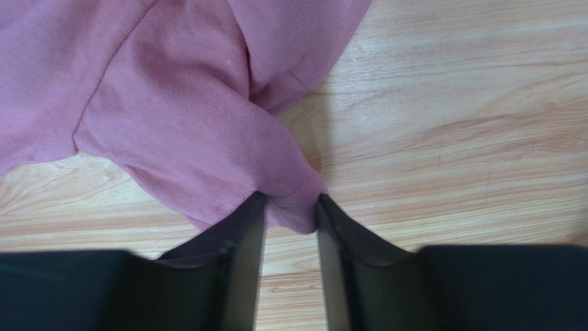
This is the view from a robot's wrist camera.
tool tip to the rose shirt at pixel 187,116 along axis (m) ... 0.012
finger-to-sleeve at pixel 293,200 gap (m) ... 0.009
the rose shirt at pixel 187,116 L/R of the gripper ... left
